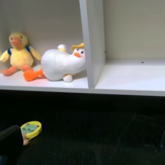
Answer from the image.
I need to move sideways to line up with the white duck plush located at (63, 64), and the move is 7.2 cm left.
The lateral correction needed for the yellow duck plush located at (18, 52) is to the left.
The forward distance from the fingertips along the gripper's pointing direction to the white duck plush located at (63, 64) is 23.7 cm.
